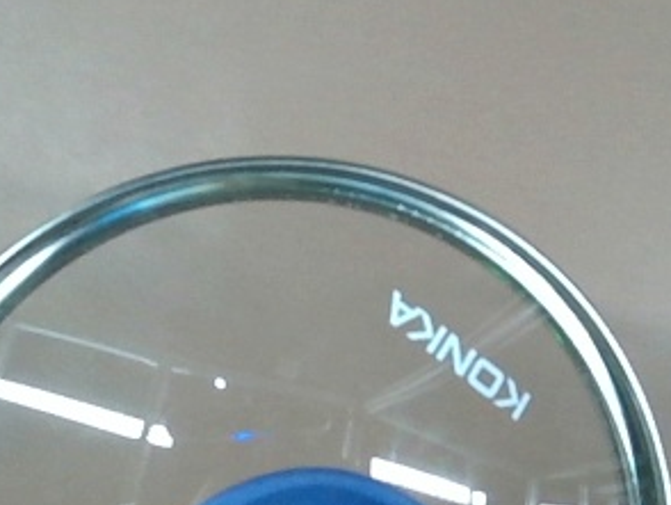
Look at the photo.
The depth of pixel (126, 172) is 41.7 cm.
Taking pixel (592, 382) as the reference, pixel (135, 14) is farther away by 22.9 cm.
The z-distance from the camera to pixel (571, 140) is 41.2 cm.
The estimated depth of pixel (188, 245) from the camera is 39.0 cm.
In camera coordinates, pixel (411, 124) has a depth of 41.4 cm.
